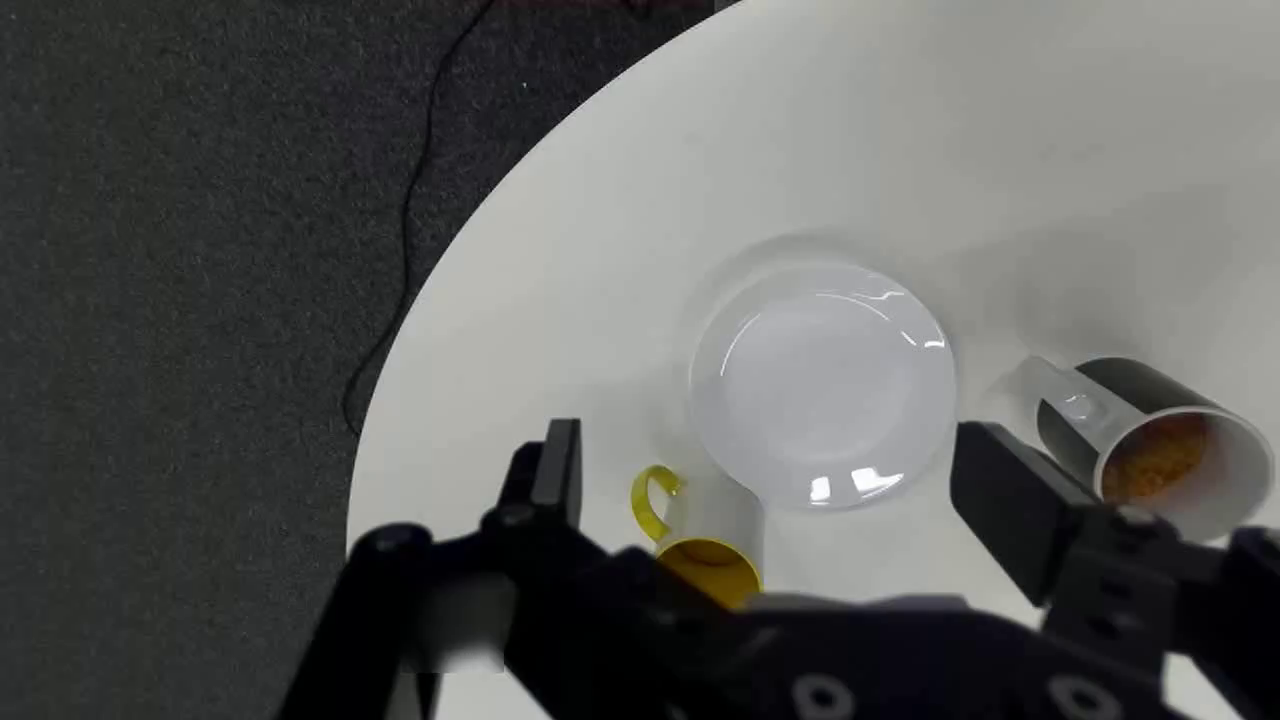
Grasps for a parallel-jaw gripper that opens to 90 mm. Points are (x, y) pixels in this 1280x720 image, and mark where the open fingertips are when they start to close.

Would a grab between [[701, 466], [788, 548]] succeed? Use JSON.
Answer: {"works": false, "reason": "slips"}

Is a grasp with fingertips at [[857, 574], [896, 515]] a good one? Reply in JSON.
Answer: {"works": false, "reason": "misses"}

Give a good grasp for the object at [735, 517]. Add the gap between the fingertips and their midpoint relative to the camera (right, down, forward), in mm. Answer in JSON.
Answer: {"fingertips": [[732, 568], [766, 506]], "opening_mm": 57, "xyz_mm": [85, 127, 486]}

